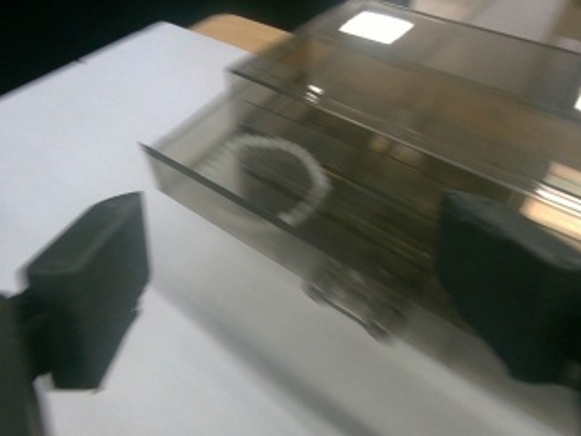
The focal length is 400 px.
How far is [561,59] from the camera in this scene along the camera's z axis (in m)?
0.235

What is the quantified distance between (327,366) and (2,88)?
81.5 cm

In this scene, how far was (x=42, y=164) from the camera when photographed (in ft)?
1.015

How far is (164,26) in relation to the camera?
482 mm

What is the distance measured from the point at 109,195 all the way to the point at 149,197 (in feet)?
0.103

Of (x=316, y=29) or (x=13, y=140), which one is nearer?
(x=316, y=29)

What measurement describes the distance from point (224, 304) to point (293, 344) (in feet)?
0.154

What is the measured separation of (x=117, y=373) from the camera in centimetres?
20.3

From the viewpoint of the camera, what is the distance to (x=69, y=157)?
12.43 inches

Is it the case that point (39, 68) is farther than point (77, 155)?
Yes

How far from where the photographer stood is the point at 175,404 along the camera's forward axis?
7.65 inches

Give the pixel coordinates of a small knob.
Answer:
(353,309)

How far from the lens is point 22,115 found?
1.161ft

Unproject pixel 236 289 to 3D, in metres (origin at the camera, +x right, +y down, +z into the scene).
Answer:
(-0.033, 0.044, 0.238)

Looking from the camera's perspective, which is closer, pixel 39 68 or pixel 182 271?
pixel 182 271

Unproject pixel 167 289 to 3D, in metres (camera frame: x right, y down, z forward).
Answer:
(-0.075, 0.044, 0.237)

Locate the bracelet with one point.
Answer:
[287, 171]

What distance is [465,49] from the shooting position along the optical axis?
245 mm

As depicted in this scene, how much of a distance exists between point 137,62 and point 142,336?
12.78 inches
